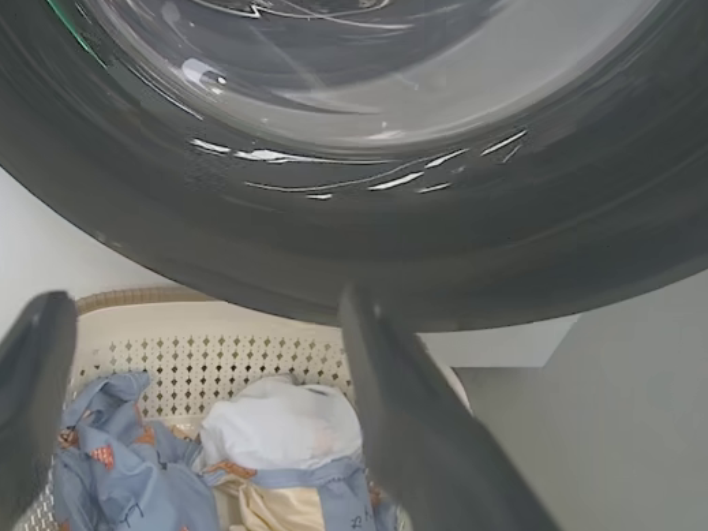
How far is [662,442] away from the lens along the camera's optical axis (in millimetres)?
671

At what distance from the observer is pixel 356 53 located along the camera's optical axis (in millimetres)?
420

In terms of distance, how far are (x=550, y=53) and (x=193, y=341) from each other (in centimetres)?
32.6

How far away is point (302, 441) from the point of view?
507 millimetres

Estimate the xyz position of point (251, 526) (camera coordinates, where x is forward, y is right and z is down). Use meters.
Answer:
(0.490, -0.073, 0.181)

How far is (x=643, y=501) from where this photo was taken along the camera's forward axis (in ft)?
2.06

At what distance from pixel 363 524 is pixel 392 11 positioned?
13.31 inches

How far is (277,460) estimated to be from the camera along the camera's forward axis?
496 mm

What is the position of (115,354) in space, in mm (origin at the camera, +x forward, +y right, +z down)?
(506, -182, 69)

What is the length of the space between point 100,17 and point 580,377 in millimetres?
553

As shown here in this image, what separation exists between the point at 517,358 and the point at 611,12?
1.099 feet

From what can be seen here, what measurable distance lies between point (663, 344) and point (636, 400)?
0.09 metres

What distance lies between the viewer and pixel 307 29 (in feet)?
1.35

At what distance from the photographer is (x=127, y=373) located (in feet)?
1.69

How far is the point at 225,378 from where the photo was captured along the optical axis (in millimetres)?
555

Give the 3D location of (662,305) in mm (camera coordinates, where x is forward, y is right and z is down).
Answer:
(798, 320, 39)

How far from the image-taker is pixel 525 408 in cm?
66.3

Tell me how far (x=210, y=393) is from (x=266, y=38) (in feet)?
0.98
